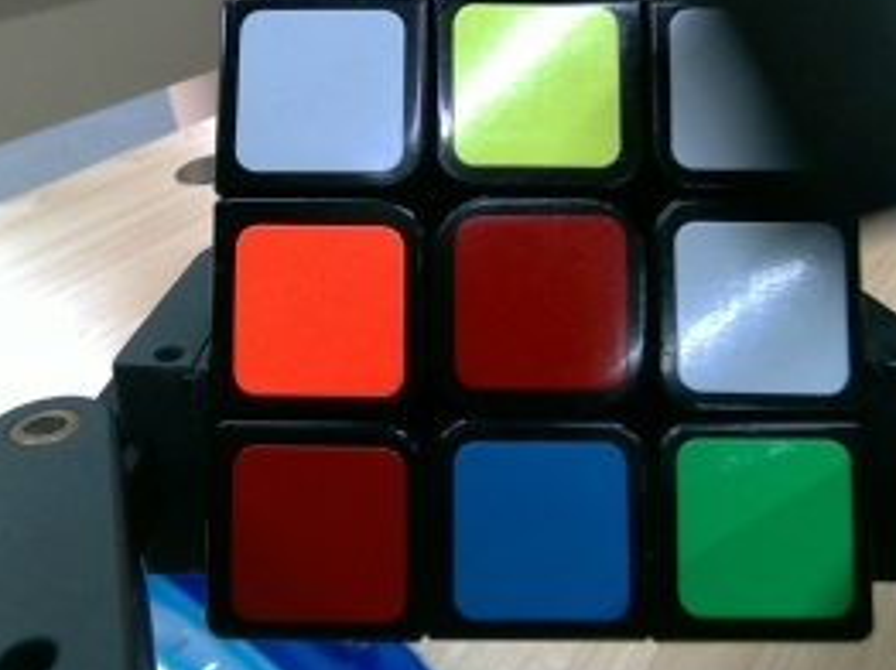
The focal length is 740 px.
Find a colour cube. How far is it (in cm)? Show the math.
Pixel: (535, 435)
Edge pixels: (213, 314), (856, 314)
Span in pixels = 856 - 213 = 643 px
Physical span ≈ 6.1 cm
Distance from the camera = focal length · physical span / span in pixels = 740 · 6.1 / 643 = 7.0 cm
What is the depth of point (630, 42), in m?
0.071
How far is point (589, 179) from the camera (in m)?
0.070
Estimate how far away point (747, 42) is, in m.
0.069
